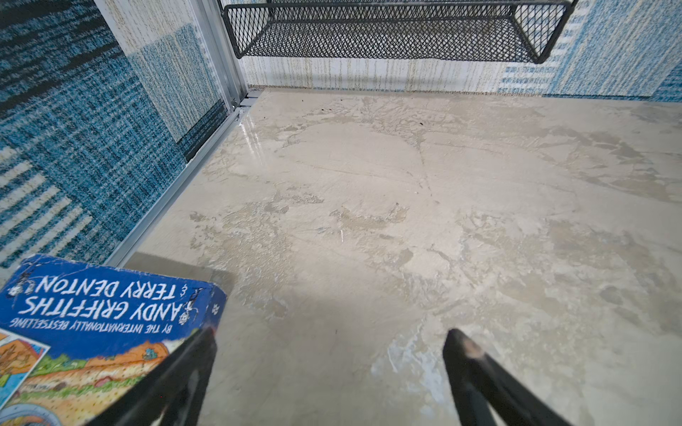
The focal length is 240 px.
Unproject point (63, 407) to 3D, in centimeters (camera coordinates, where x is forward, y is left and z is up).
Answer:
(12.7, 14.0, -10.1)

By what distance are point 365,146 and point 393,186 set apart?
71 millimetres

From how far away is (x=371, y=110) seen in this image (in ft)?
1.14

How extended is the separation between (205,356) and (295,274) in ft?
0.35

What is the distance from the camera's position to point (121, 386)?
133 millimetres

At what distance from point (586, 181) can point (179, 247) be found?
1.297ft

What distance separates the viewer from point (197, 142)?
0.40 m

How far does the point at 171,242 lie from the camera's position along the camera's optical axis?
22.5cm

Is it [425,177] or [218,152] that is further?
[218,152]

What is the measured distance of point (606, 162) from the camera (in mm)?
248

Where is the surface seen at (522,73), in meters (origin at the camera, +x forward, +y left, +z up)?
(0.350, -0.286, 0.181)

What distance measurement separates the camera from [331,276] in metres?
0.19

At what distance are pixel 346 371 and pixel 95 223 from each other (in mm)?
301

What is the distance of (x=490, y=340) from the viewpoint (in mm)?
157

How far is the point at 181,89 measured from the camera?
354mm

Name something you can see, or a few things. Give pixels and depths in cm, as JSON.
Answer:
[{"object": "blue book", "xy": [103, 306], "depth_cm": 15.7}]

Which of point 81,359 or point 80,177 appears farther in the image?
point 80,177

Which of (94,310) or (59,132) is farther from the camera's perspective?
(59,132)
